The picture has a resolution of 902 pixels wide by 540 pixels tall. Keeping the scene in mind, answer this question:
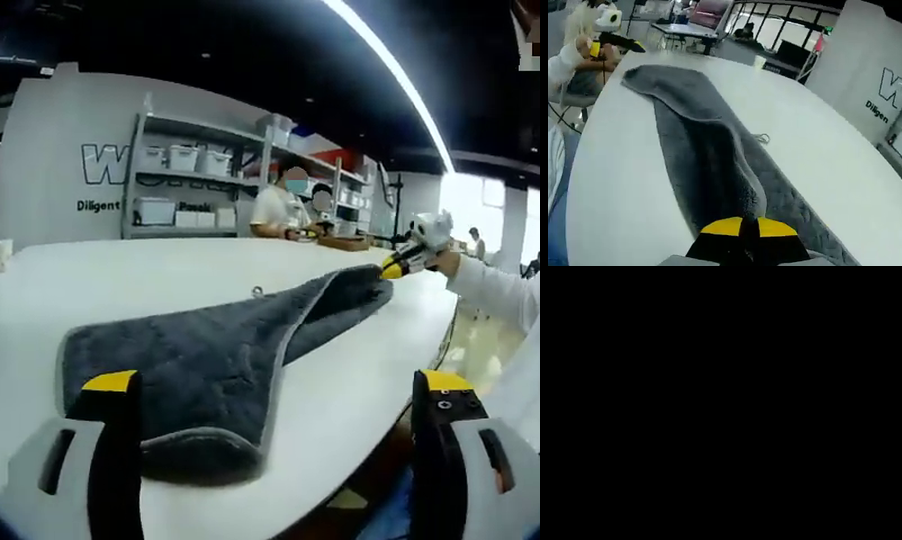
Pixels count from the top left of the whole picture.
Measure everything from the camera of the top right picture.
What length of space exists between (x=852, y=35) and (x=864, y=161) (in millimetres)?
2713

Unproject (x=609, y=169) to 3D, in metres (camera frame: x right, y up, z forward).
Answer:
(-0.157, -0.046, 0.181)

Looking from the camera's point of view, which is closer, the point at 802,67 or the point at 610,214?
the point at 610,214

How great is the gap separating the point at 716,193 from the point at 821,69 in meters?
3.02

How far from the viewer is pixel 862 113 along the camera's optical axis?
6.411 feet

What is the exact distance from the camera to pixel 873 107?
1.77 meters

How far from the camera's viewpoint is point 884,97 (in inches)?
62.67

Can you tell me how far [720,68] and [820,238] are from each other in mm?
724

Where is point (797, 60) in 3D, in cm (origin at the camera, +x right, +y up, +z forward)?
(149.6, 156.9, 309.5)

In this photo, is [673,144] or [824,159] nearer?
[673,144]

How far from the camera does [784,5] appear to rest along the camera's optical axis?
146.02 inches

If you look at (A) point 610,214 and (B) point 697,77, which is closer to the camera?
(A) point 610,214

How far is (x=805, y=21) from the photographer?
321.0 cm

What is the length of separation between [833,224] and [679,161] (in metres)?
0.27

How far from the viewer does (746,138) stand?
1.052 ft

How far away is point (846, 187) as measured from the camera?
305mm

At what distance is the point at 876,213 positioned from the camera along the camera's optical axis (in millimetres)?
253
